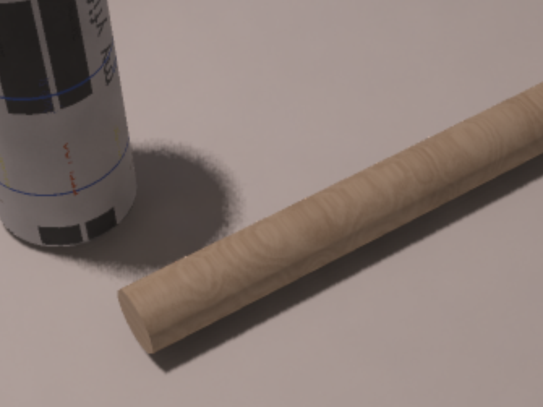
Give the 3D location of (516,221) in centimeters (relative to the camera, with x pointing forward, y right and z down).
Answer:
(49.9, 9.2, 0.7)

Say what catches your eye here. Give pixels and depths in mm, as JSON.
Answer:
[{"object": "hammer", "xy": [519, 130], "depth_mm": 498}, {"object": "can", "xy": [33, 49], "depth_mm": 420}]

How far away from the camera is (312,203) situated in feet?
1.56

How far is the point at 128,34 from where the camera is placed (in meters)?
0.57

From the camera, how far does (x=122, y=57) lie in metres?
0.56

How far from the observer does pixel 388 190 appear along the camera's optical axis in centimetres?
47.9

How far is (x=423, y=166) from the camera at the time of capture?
1.591 ft

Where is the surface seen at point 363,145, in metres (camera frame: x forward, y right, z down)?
(0.527, 0.037, -0.023)

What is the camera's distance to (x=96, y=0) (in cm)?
42.7

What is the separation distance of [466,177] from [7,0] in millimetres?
181

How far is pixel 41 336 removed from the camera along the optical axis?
47.1 cm

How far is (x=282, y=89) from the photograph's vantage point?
1.798 feet
